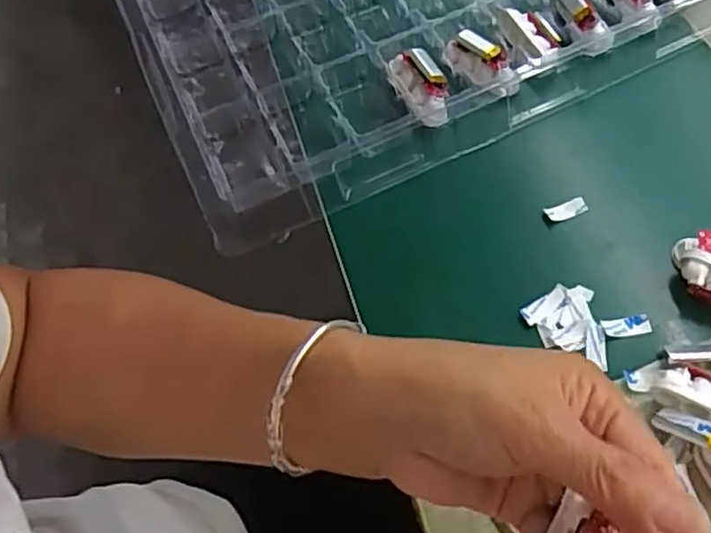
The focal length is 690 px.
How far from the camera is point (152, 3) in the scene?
1.850ft

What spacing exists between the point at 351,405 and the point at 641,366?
177 mm

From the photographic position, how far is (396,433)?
26.5 cm

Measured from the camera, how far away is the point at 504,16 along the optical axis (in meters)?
0.472

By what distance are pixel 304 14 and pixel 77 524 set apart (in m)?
0.366

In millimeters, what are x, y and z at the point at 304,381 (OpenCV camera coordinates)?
(-17, 42, 282)

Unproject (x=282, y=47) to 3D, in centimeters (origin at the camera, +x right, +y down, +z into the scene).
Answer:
(-5.4, -17.1, 52.4)

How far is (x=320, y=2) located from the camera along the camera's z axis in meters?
0.519

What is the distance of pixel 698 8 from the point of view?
1.510 ft

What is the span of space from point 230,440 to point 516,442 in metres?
0.137

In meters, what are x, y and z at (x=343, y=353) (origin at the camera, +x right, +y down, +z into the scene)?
(-0.003, 0.032, 0.281)

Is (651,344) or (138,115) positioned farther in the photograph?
(138,115)

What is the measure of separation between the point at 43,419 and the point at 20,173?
4.735 feet

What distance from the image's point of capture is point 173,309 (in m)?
0.348

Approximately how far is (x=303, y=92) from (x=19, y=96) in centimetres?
135.6

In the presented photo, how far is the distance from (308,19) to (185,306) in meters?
0.282

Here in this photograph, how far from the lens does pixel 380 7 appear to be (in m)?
0.528

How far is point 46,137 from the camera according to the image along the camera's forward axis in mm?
1613

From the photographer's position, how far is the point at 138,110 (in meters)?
1.582
